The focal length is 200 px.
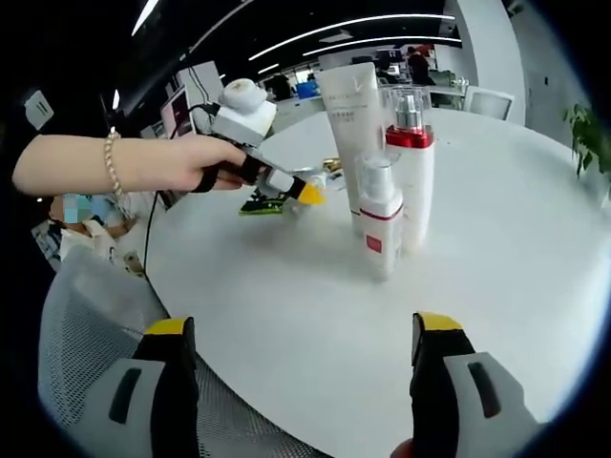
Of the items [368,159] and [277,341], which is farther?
[277,341]

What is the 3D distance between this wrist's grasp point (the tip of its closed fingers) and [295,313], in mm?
69

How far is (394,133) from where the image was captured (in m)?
0.135

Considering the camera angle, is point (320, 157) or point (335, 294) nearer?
point (335, 294)

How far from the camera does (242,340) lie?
177mm

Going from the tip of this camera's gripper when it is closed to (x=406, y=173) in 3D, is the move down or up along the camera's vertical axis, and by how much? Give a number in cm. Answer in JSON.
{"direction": "up", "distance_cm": 10.2}

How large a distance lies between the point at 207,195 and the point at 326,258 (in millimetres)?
428

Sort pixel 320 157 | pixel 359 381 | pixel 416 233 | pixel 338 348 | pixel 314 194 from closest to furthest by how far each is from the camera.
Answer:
pixel 359 381, pixel 338 348, pixel 416 233, pixel 314 194, pixel 320 157

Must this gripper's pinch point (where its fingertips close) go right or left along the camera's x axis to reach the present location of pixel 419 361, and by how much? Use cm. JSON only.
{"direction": "right", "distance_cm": 3.9}

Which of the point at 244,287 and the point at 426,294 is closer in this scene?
the point at 426,294

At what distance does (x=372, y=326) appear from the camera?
15.5 centimetres

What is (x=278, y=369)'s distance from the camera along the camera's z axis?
0.481 ft

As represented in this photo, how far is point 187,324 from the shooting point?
8.6 centimetres

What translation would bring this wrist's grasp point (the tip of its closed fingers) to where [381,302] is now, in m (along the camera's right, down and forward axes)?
(0.062, 0.013, 0.042)

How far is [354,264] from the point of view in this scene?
0.213 m

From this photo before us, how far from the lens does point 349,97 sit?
0.142 m

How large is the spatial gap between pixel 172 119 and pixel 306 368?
0.985m

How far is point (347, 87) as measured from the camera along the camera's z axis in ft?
0.448

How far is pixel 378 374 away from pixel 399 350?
0.026 m

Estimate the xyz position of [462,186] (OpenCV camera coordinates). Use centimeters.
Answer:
(26.3, -7.1, 25.0)

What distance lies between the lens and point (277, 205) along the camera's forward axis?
13.62 inches

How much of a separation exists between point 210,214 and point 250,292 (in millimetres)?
262

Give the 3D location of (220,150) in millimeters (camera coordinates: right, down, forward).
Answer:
(-90, -87, 195)

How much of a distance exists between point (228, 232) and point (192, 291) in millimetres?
124

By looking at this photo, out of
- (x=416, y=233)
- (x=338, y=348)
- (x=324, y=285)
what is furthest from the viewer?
(x=324, y=285)

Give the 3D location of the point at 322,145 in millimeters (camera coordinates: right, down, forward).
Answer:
(56, -242, 542)
